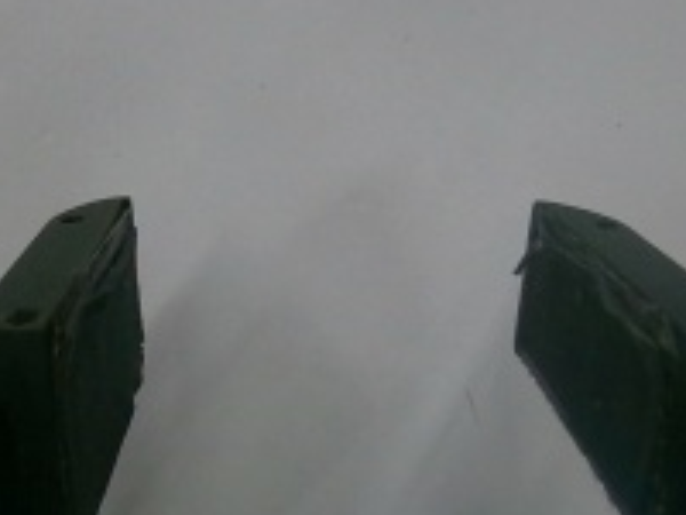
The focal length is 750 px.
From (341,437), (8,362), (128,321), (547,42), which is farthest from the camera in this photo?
(547,42)

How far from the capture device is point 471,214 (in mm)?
145

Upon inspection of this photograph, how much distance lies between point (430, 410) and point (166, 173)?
64 mm

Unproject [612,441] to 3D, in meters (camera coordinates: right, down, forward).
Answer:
(0.031, 0.021, 0.087)

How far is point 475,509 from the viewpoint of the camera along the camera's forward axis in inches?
5.09

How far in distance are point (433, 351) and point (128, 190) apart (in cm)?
6.3

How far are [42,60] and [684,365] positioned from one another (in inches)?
4.73

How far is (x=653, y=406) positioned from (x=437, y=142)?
0.264 ft

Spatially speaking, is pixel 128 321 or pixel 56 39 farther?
pixel 56 39

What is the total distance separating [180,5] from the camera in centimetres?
14.7

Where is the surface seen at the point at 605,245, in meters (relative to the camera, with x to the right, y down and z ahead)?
(0.032, -0.001, 0.093)

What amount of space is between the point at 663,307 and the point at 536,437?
6.1 cm

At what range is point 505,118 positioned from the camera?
15.3 cm

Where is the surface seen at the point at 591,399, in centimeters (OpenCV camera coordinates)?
(3.0, 1.7, 9.1)

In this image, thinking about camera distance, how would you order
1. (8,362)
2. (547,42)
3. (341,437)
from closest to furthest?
(8,362)
(341,437)
(547,42)

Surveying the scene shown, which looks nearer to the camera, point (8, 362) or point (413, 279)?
point (8, 362)

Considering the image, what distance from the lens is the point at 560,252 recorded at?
9.7 cm

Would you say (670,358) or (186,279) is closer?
(670,358)

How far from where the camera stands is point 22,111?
0.134m

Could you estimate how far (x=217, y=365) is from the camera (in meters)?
0.128

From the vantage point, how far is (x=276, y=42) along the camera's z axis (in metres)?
0.148

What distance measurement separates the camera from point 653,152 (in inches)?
6.17

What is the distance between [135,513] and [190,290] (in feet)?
0.127
